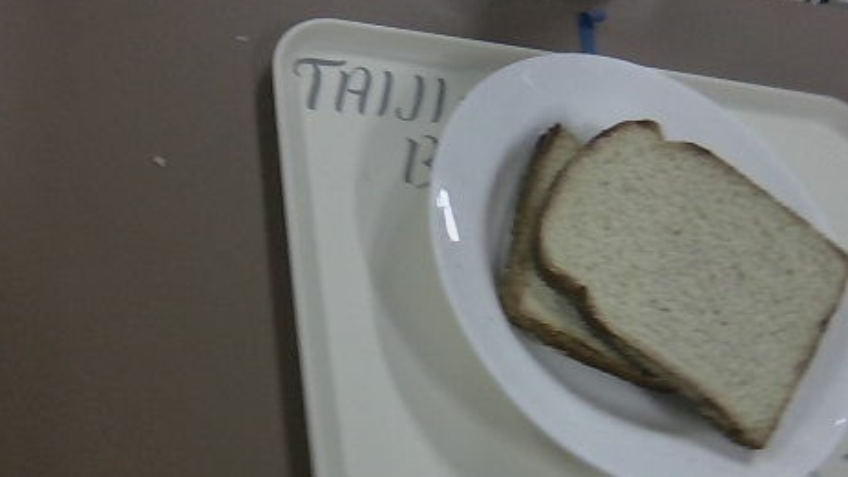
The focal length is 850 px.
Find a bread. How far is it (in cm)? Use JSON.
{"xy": [704, 278], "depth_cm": 38.9}
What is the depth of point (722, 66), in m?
0.493
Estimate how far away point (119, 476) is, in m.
0.314
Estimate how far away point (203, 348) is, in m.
0.341
